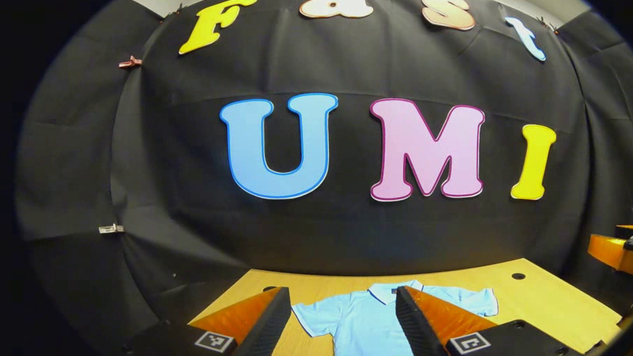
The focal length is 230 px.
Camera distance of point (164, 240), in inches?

I'd say 23.8 inches.

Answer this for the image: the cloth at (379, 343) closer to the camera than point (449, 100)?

Yep.

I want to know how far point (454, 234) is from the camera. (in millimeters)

I'd estimate 580 millimeters.

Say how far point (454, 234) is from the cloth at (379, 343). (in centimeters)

That's roughly 44.4 centimeters.

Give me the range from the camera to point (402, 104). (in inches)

About 21.4 inches.

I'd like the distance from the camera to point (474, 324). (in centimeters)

Somewhere near 6.6 centimeters.

